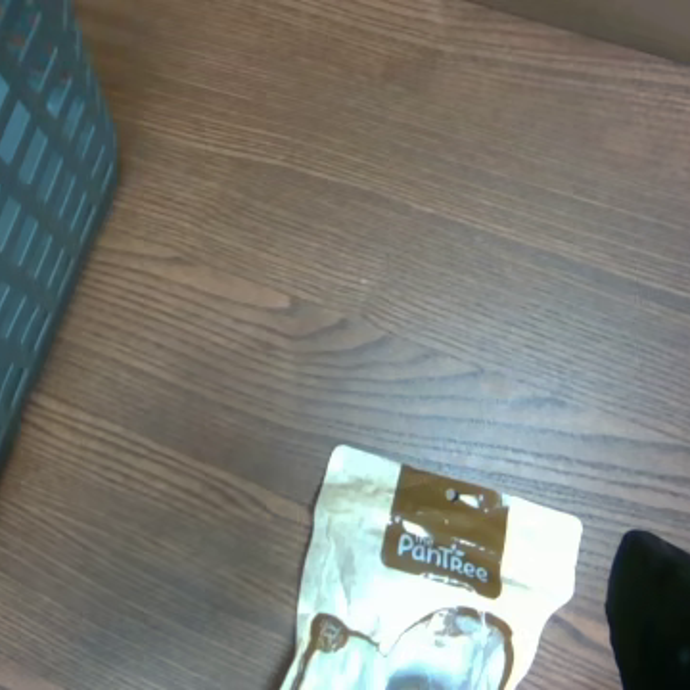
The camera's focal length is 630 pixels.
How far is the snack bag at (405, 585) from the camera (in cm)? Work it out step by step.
True size ≈ 14.8 cm
Edge pixels: (304, 566), (551, 613)
Apparent size = sqrt((551 - 304)^2 + (613 - 566)^2) = 251 px
Depth = focal length * true size / apparent size = 630 * 14.8 / 251 = 37.1 cm
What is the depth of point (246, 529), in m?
0.39
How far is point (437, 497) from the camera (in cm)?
38.5
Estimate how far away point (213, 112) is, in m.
0.45
